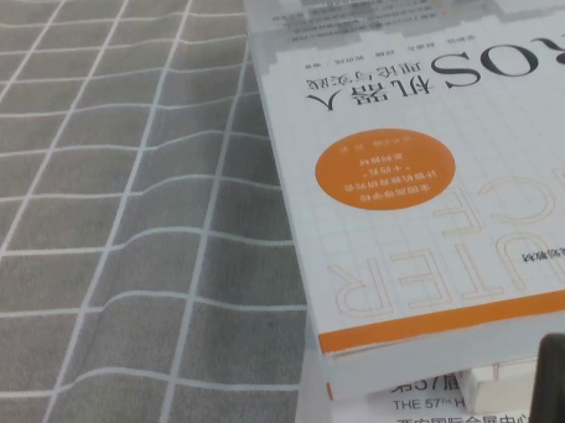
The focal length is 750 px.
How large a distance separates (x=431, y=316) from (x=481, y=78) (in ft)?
0.449

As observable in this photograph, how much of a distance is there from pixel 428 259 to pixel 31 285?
0.593 feet

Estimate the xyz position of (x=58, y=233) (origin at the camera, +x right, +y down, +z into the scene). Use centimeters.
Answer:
(-10.4, 1.0, 35.6)

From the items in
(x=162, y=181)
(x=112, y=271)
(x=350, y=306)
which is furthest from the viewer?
(x=162, y=181)

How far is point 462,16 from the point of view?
1.193 ft

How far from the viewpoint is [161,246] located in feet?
1.101

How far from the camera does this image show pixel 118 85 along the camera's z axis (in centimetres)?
46.0

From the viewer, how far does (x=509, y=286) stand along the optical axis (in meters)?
0.226

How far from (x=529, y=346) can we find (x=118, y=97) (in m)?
0.301

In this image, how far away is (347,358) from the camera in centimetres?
21.7

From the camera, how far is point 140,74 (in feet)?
1.534

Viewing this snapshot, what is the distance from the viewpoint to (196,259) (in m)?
0.327

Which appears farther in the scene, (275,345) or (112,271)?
(112,271)

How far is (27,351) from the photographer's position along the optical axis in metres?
0.299

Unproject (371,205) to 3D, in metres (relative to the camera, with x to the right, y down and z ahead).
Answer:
(0.031, -0.002, 0.263)

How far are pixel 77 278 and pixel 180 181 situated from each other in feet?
0.242

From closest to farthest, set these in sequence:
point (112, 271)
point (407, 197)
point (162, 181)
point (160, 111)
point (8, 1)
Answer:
1. point (407, 197)
2. point (112, 271)
3. point (162, 181)
4. point (160, 111)
5. point (8, 1)

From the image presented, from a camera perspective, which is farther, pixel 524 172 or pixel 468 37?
pixel 468 37

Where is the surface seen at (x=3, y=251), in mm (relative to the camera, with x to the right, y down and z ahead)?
(-128, 19, 349)

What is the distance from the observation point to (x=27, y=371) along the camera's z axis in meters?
0.291

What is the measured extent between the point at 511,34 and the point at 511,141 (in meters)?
0.086

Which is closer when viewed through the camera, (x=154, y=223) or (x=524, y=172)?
(x=524, y=172)

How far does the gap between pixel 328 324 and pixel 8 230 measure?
0.201m
